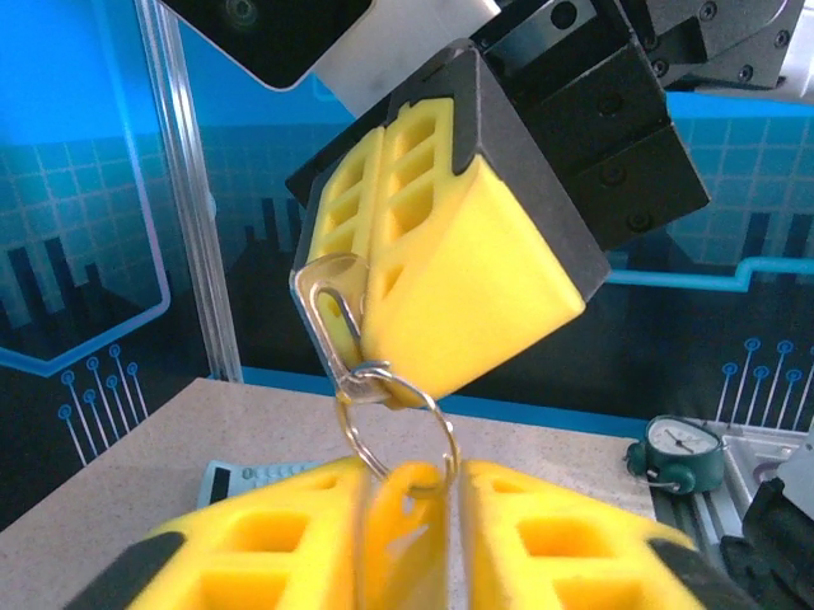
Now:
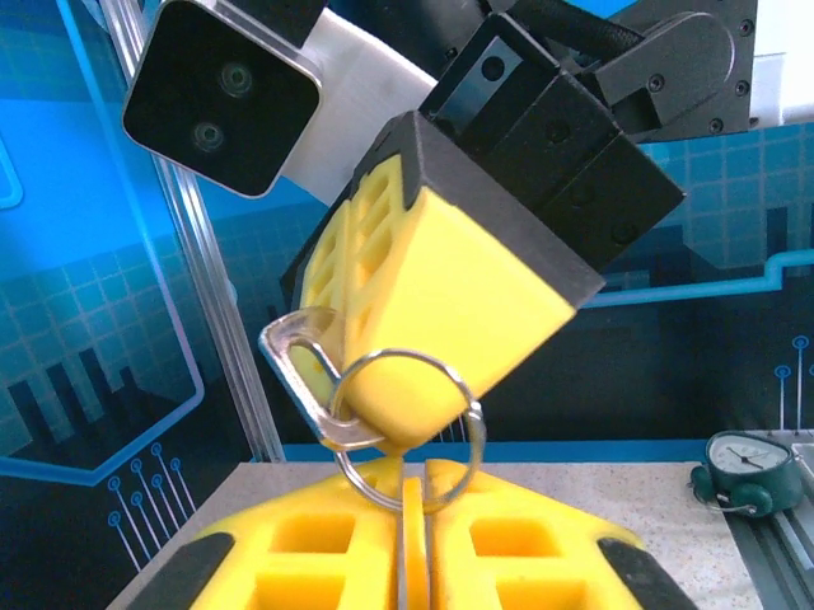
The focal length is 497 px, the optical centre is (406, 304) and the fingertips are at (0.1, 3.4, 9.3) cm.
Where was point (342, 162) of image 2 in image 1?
[376, 69]
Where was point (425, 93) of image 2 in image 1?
[484, 19]
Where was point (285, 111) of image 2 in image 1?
[328, 4]
